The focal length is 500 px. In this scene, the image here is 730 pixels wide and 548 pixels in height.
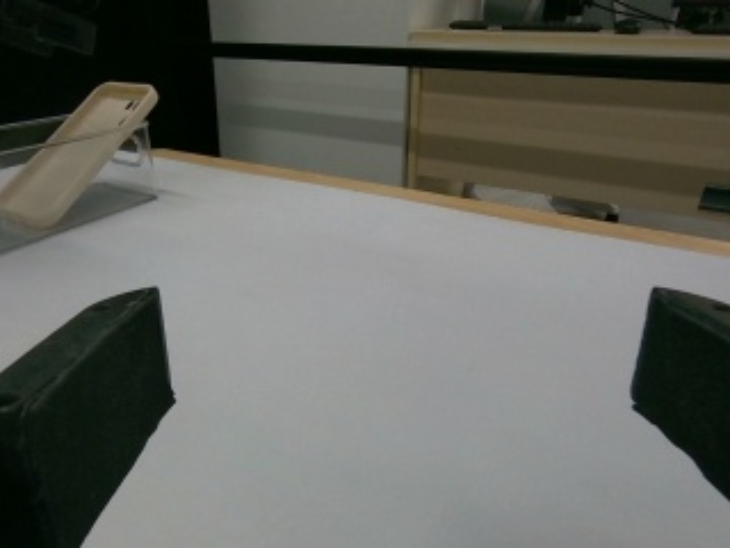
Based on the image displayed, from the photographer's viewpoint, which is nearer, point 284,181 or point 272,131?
point 284,181

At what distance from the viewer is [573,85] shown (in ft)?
4.295

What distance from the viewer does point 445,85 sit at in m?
1.463

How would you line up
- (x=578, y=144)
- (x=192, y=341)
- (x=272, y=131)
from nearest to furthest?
(x=192, y=341) < (x=578, y=144) < (x=272, y=131)

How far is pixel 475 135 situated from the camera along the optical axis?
1490mm

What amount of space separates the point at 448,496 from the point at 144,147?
0.412 metres

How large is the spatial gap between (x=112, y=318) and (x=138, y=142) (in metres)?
0.433

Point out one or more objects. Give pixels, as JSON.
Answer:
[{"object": "case", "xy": [71, 138]}]

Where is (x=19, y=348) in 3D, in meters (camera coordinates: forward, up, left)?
(0.266, -0.041, 0.190)

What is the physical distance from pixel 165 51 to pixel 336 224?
1202 millimetres

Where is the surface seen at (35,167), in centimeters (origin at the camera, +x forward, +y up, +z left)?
(38.3, 8.4, 26.0)

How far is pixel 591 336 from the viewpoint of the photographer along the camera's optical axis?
28.3 centimetres

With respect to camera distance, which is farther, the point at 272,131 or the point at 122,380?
the point at 272,131

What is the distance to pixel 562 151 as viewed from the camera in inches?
55.09

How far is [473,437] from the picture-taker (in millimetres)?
215

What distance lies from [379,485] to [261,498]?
0.149 feet

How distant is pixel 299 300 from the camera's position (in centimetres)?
31.6

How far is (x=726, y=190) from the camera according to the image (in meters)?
1.254
